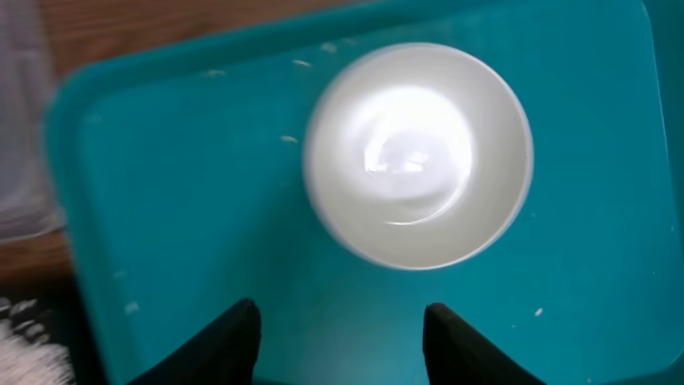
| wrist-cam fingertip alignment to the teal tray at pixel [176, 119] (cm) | left by 10.5, then up by 1.8 |
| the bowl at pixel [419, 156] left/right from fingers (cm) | right by 4.8 |
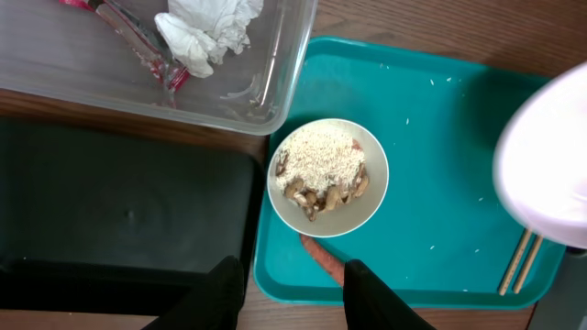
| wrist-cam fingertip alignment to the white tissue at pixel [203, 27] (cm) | left by 7.6, then up by 6.7 |
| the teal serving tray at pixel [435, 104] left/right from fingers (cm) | right by 15.7 |
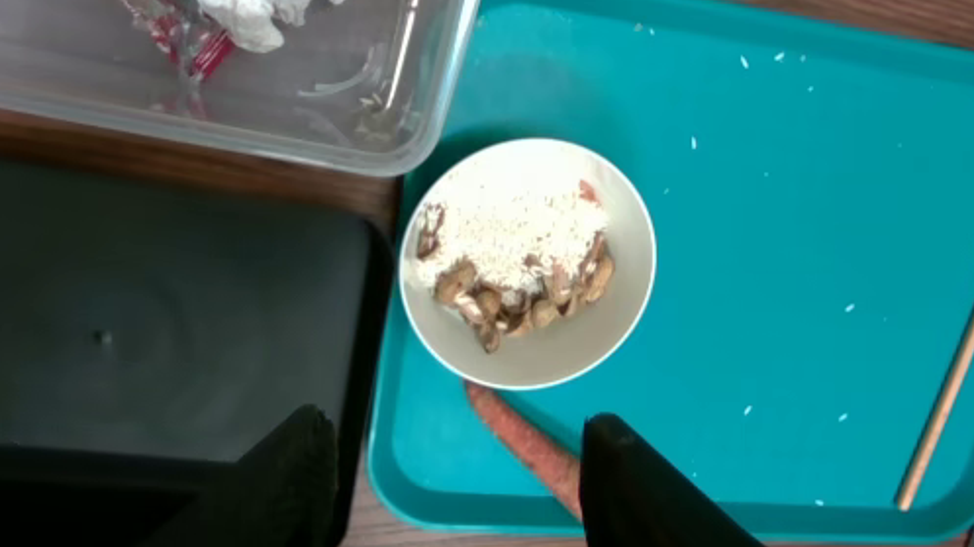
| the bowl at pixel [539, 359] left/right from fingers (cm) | right by 3.9 |
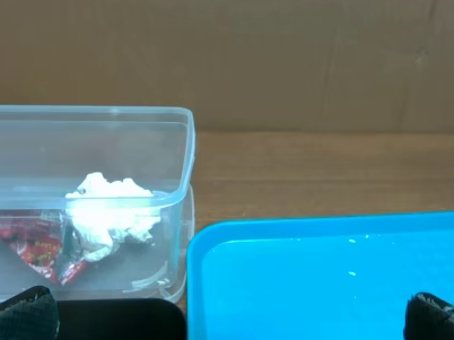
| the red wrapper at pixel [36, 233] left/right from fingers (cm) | left by 14.4 |
